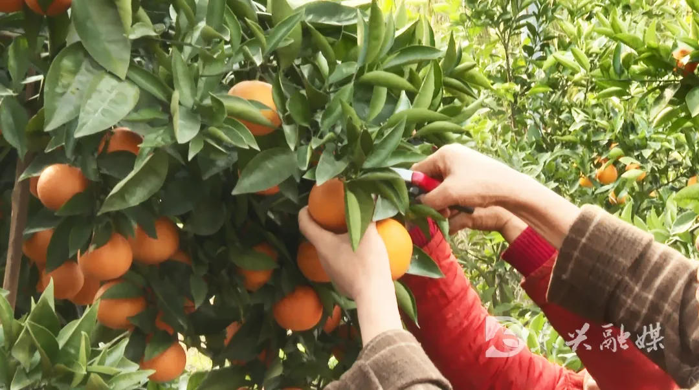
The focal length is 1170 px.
[INFO] camera depth of the green leaf at column 138, row 184: 135 centimetres
[INFO] camera depth of the red-handled pruning shears: 163 centimetres
[INFO] camera depth of the orange fruit at column 396, row 245: 152 centimetres
[INFO] longest side of the orange fruit at column 396, row 245: 8 centimetres
